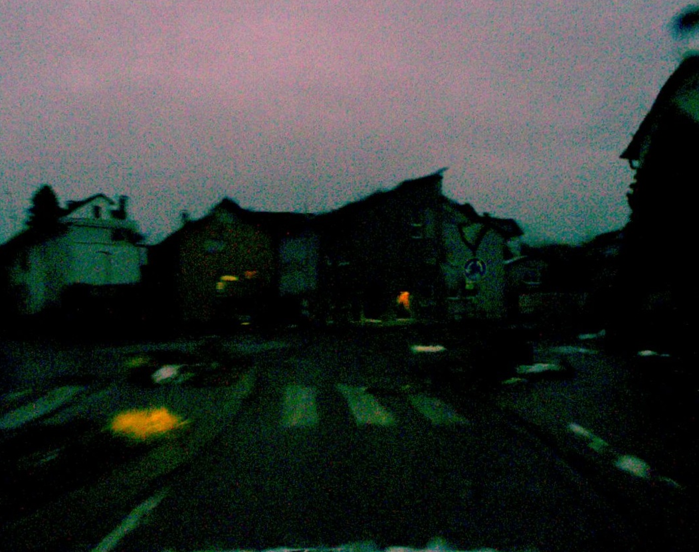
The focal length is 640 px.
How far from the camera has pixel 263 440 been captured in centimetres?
719

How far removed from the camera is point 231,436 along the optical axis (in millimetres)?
7290

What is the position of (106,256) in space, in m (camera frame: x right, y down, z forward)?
(-16.23, -1.28, 42.40)

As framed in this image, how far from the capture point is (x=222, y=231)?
5906cm

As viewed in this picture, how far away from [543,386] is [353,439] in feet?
16.0

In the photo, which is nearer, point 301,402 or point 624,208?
point 301,402

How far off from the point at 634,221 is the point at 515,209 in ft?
16.6

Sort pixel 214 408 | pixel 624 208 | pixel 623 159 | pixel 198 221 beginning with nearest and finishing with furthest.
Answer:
pixel 214 408
pixel 624 208
pixel 623 159
pixel 198 221

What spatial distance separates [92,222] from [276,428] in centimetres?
3795

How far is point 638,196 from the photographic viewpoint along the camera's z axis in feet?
61.3

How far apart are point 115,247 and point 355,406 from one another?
37.0 meters

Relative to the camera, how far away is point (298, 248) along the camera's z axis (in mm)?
52741

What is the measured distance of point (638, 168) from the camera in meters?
18.7

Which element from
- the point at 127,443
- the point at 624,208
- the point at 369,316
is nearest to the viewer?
the point at 127,443

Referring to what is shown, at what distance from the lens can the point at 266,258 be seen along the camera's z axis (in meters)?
60.6

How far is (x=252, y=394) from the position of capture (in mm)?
10875

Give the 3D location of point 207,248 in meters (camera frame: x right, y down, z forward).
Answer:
(-13.03, -2.40, 58.33)

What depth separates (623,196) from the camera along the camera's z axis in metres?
18.8

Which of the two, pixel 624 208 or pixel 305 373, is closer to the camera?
pixel 305 373

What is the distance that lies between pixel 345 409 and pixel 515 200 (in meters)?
8.14

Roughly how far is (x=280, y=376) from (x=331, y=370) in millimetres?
1653

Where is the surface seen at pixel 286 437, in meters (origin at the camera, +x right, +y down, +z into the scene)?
(-0.75, 1.87, 7.42)

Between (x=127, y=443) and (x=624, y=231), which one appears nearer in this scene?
(x=127, y=443)
